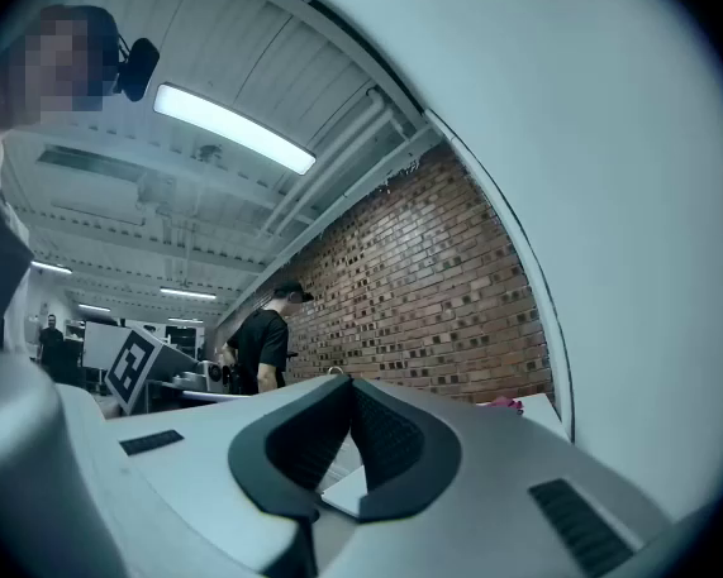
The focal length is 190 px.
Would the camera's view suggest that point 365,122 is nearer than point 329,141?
Yes

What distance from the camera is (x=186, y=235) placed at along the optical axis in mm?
2121

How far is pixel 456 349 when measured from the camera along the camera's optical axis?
99.2 cm

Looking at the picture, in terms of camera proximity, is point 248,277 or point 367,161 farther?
point 248,277

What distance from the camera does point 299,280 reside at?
87.82 inches

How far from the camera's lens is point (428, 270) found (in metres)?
1.180

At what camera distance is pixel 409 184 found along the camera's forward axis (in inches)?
53.60

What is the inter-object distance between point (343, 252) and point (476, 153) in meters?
1.317

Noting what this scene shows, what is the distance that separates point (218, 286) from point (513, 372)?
476.9 cm

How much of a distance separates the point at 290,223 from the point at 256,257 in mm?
1231

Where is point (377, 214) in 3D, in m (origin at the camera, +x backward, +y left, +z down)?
(-1.537, -0.140, -0.627)

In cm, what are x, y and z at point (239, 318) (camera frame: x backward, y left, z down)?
(-334.8, 238.2, 58.4)

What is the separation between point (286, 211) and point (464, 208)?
5.847 ft

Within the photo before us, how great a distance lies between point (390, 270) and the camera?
1377mm

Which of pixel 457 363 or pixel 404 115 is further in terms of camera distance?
pixel 404 115

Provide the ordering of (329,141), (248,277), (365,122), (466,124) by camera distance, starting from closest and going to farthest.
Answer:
(466,124) → (365,122) → (329,141) → (248,277)

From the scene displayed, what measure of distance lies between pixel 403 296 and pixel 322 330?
911mm

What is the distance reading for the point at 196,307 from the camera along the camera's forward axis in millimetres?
3534

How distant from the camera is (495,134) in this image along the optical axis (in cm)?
34.6

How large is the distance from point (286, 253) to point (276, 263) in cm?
36.5

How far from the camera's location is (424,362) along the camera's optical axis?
3.617 ft

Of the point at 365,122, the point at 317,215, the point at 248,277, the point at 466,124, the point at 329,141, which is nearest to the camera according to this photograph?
the point at 466,124

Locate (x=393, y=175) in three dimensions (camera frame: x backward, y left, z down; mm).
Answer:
(-1486, -277, -978)
